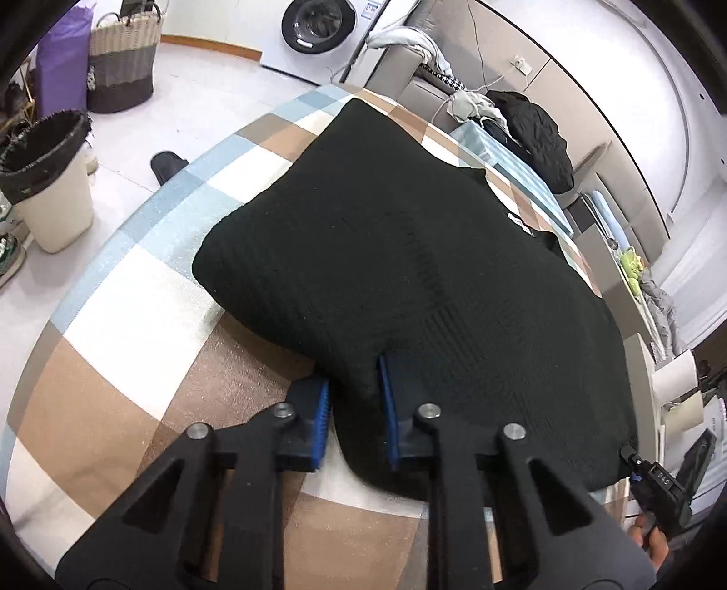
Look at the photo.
**Question:** From where this photo was taken, how far away is the surface at (214, 460)?
**Answer:** 6 cm.

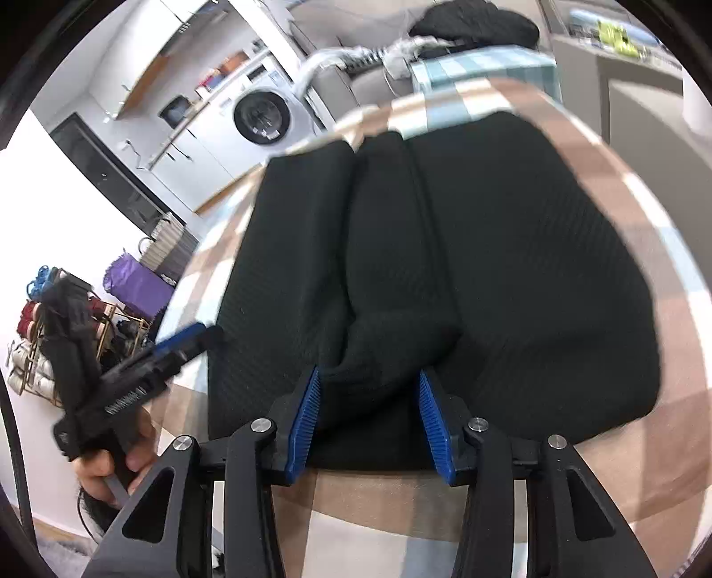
**Question:** From where this photo was taken, how far away is the surface at (201, 155)?
**Answer:** 203 cm.

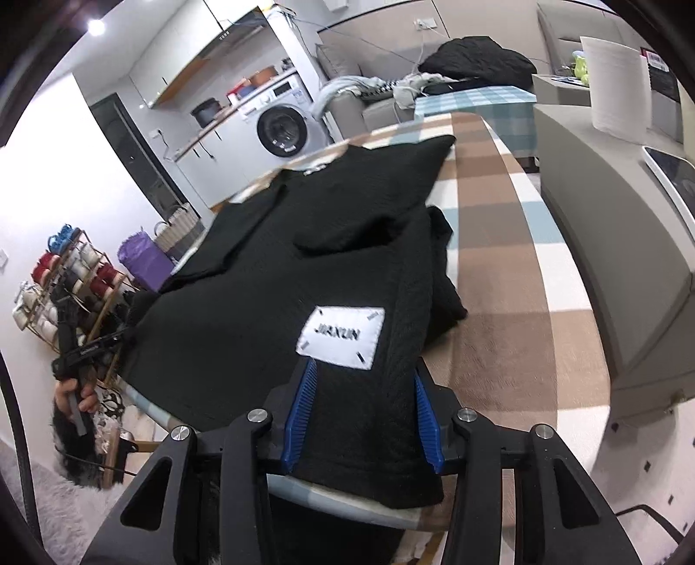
**Question:** From where this photo was taken, how far away is the surface at (306, 461)?
**Answer:** 14 cm.

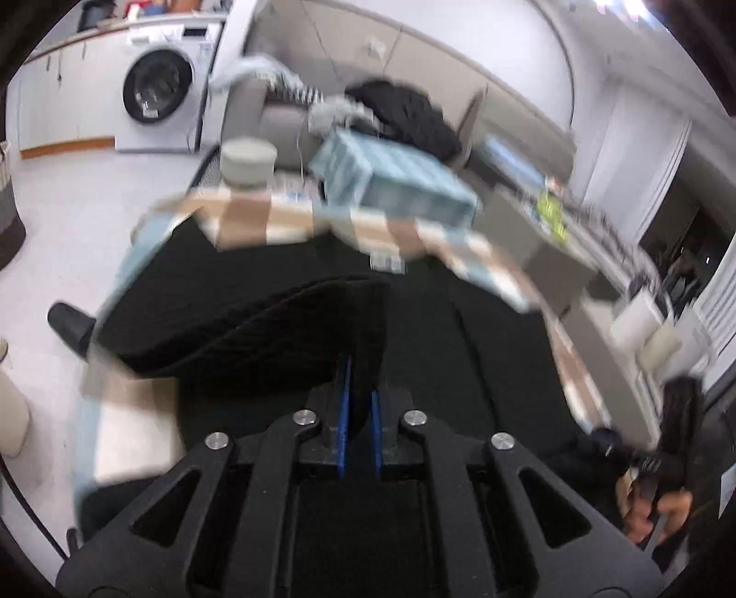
**Question:** From where this photo was taken, how far away is the surface at (257, 215)?
**Answer:** 45 cm.

